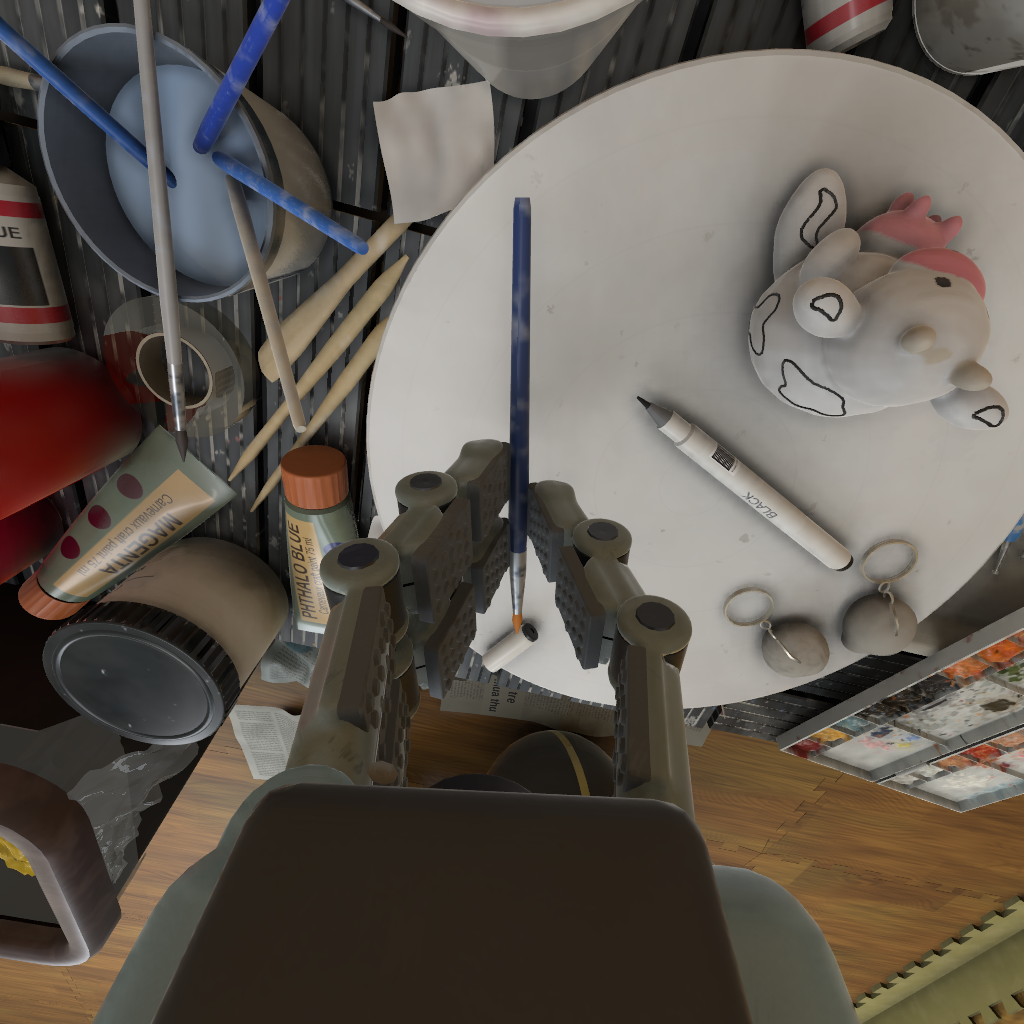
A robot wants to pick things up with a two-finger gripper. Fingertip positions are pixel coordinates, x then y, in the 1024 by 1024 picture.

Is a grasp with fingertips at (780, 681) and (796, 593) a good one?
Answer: Yes

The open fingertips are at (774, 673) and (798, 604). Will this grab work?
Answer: Yes

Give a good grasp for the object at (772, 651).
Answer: [[770, 687], [809, 585]]

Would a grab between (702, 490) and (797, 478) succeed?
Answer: No

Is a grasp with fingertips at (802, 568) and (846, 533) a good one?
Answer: No

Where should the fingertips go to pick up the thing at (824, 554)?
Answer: [[717, 510], [778, 454]]

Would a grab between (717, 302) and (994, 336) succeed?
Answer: Yes

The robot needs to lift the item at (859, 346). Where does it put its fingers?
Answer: [[776, 433], [984, 175]]

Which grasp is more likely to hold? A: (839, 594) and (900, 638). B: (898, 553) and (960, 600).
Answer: A

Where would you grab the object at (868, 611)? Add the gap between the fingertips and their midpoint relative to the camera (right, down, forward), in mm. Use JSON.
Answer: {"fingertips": [[877, 667], [889, 546]], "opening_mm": 78, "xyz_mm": [181, 49, 238]}

